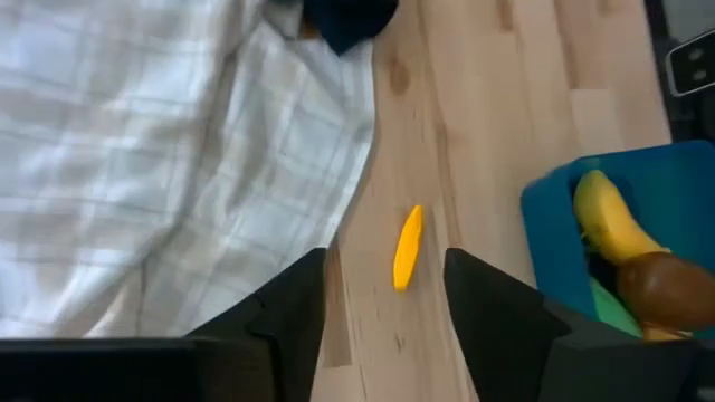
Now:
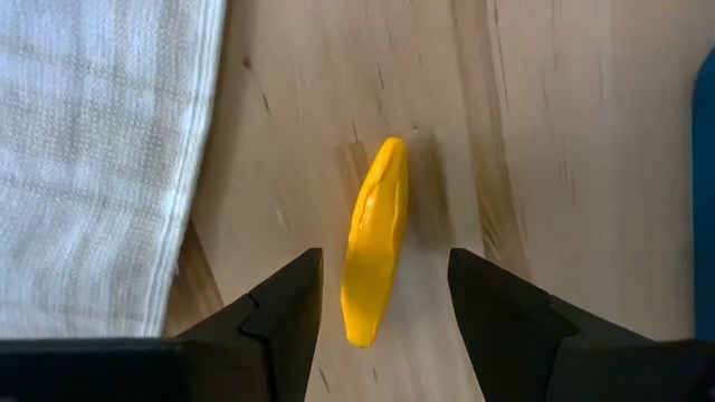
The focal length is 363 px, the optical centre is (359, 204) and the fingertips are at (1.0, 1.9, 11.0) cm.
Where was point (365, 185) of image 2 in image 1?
[407, 224]
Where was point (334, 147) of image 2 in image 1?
[394, 208]
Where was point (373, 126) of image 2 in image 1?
[410, 202]
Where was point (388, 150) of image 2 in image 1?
[416, 210]
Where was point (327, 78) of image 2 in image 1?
[395, 184]
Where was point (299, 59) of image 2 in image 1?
[387, 176]
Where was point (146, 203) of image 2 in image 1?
[323, 219]
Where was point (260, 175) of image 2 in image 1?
[366, 215]
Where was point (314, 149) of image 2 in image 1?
[387, 207]
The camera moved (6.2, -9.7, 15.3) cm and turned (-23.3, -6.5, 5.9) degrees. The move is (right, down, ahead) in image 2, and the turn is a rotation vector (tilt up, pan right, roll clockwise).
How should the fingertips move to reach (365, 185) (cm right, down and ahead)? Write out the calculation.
In image 1: (407, 224)
Lens distortion: small
With the camera's turn undone = (407, 224) rotated by (23.3, 6.5, -5.9) degrees = (449, 62)
Shift in y = 62 - 185 = -123 px
Pixels from centre = 62 - 204 = -142 px
Depth = (focal length × move down - pixels from centre × move ahead) / shift = (363 × (-9.7) - (-142) × 15.3) / (-123) = (-3521.1 - (-2172.6)) / (-123) = -1348.5 / (-123) = 11.0 cm
Right of the camera = (x - centre x) × depth / focal length = (365 - 359) × 11.0 / 363 = 0.2 cm
Down from the camera = (y - centre y) × depth / focal length = (185 - 204) × 11.0 / 363 = -0.6 cm
From the fingertips = (right, down, depth) - fingertips = (0.2, -0.6, 11.0) - (1.0, 1.9, 11.0) = (-0.8, -2.5, 0.0) cm
Between the fingers? no
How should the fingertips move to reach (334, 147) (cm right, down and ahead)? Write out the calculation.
In image 1: (394, 208)
Lens distortion: small
With the camera's turn undone = (394, 208) rotated by (23.3, 6.5, -5.9) degrees = (434, 45)
Shift in y = 45 - 147 = -102 px
Pixels from centre = 45 - 204 = -159 px
Depth = (focal length × move down - pixels from centre × move ahead) / shift = (363 × (-9.7) - (-159) × 15.3) / (-102) = (-3521.1 - (-2432.7)) / (-102) = -1088.4 / (-102) = 10.7 cm
Right of the camera = (x - centre x) × depth / focal length = (334 - 359) × 10.7 / 363 = -0.7 cm
Down from the camera = (y - centre y) × depth / focal length = (147 - 204) × 10.7 / 363 = -1.7 cm
From the fingertips = (right, down, depth) - fingertips = (-0.7, -1.7, 10.7) - (1.0, 1.9, 11.0) = (-1.7, -3.6, -0.3) cm
Between the fingers? no
